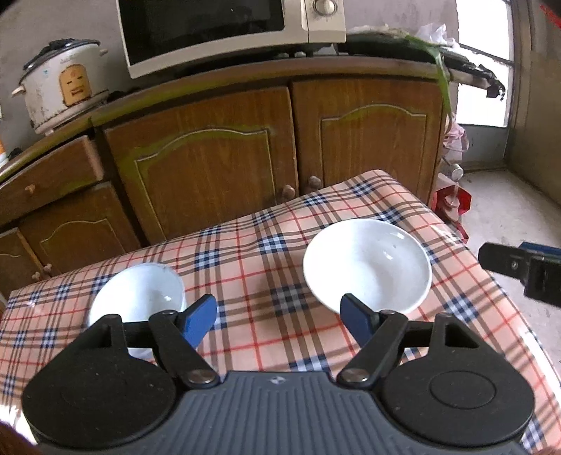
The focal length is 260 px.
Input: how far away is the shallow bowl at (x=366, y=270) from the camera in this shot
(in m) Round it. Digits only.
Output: 0.33
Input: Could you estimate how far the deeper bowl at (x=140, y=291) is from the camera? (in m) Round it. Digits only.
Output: 0.30
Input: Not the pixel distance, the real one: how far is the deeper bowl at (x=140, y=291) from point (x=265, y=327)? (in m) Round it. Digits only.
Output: 0.17
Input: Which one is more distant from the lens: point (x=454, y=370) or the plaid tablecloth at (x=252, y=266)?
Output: plaid tablecloth at (x=252, y=266)
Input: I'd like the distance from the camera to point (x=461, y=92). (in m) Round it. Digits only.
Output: 1.11
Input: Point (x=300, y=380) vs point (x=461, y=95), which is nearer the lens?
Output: point (x=300, y=380)
